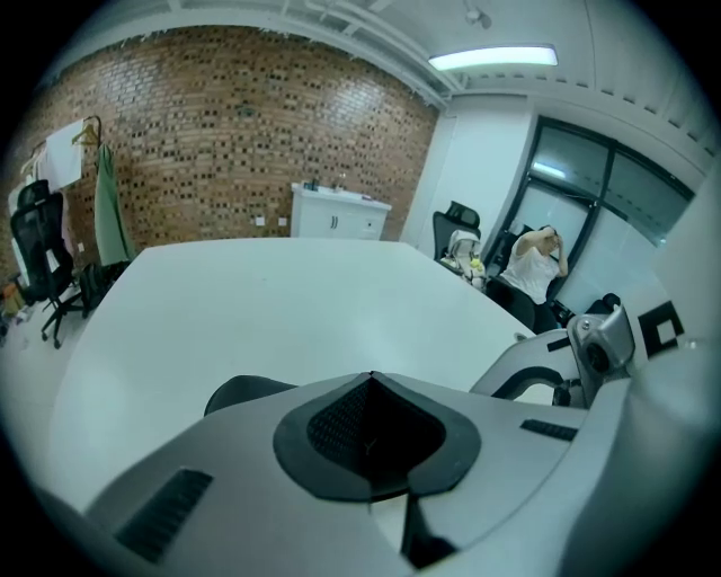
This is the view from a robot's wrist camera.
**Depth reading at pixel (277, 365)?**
15.5 cm

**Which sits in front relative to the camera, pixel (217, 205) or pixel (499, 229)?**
pixel (217, 205)

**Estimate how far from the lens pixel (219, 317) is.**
17.5 cm

